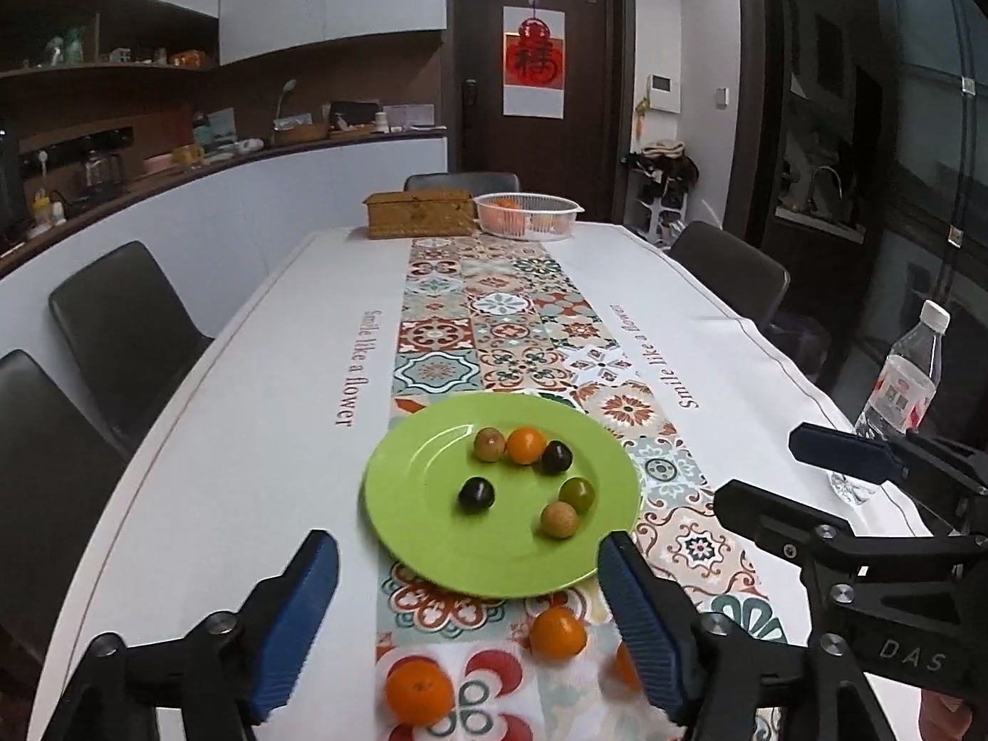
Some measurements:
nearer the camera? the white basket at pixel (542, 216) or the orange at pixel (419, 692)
The orange is closer.
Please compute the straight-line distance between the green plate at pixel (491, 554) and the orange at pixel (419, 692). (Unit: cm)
Approximately 11.8 cm.
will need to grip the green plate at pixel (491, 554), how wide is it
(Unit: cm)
Something like 21.2 cm.
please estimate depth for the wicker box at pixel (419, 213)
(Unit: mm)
922 mm, roughly.
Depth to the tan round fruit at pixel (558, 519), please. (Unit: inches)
Maybe 11.7 in.
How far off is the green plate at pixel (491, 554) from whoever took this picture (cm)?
Close to 29.7 cm.
